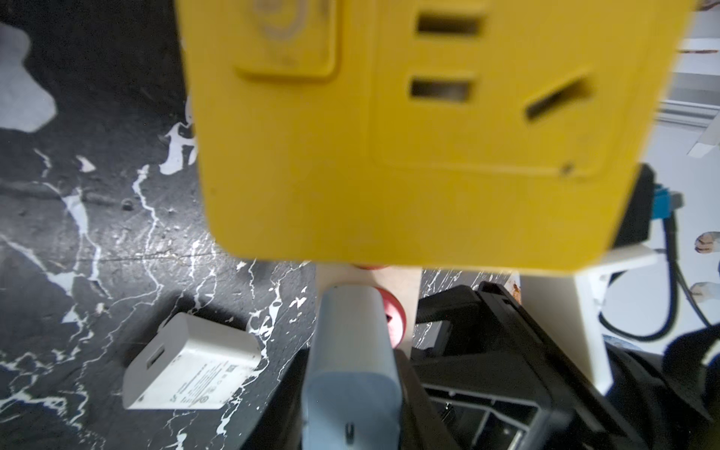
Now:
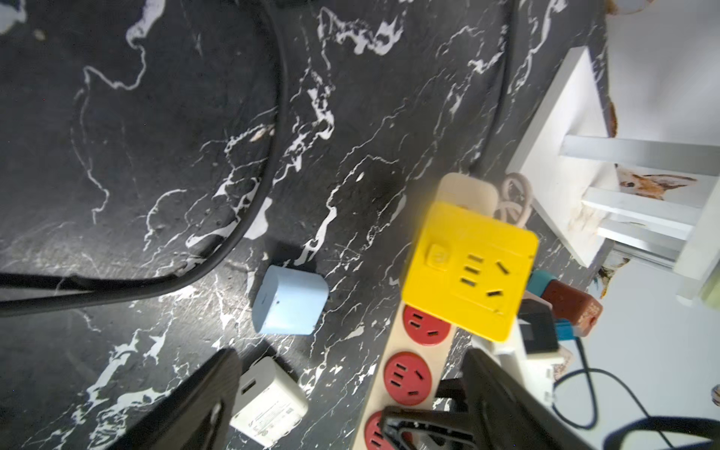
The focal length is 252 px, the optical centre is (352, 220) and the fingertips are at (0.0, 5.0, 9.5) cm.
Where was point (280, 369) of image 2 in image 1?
[206, 324]
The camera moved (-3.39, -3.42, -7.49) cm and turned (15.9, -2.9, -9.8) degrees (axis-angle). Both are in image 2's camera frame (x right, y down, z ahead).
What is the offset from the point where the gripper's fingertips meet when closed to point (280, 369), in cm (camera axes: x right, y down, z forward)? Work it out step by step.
Match in image 1: (206, 324)
Lens distortion: small
Without the rotation = (206, 324) rotated by (-15.9, 2.9, 9.8) degrees = (178, 382)
Parallax in x = 178 - 280 = -102 px
Pixels from centre = 178 - 352 = -174 px
Depth = (focal length · move right - pixels from centre · move ahead) / parallax = (252 · (-3.39) - (-174) · (-7.49)) / (-102) = (-854.28 - 1303.26) / (-102) = -2157.54 / (-102) = 21.2 cm
Right of the camera ≈ -6.0 cm
Down from the camera ≈ 11.8 cm
From the fingertips = (right, down, depth) - fingertips = (-6.0, 11.8, 21.2) - (0.0, 5.0, 9.5) = (-6.0, 6.8, 11.7) cm
Is that point where the fingertips would close? no
